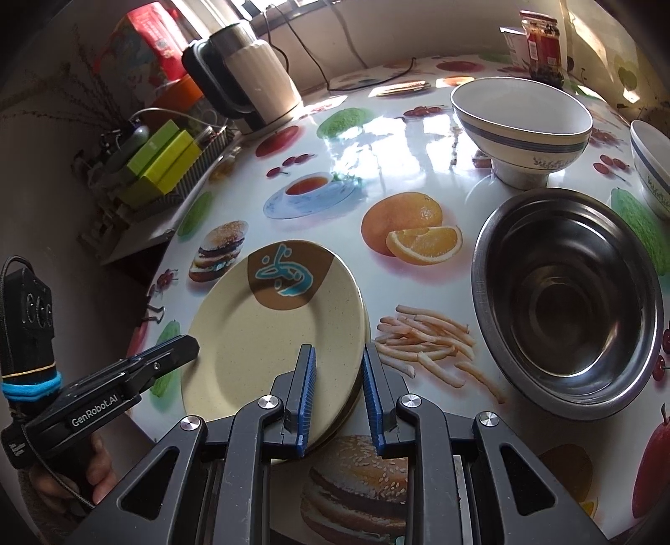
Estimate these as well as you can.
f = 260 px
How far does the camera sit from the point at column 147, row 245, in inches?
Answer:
around 17.9 inches
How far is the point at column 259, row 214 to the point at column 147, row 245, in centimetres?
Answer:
around 37.8 centimetres
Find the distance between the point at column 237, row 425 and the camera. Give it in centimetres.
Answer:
around 6.4 centimetres
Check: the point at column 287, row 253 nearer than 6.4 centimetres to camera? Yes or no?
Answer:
no
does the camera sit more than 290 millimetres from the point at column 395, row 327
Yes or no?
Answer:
no
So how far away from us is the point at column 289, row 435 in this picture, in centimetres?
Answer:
around 6.6 centimetres
